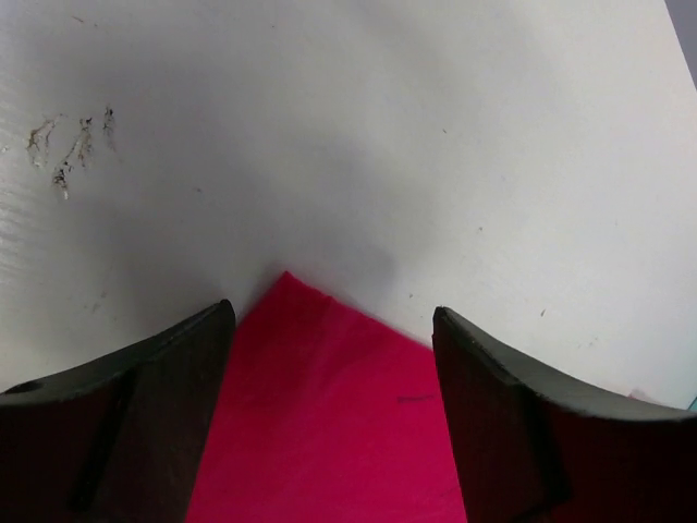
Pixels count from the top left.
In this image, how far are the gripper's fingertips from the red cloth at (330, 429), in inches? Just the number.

3.3

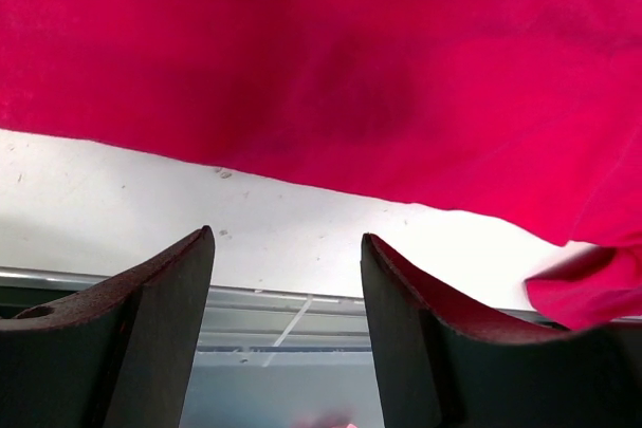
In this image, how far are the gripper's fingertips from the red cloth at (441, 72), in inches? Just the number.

3.7

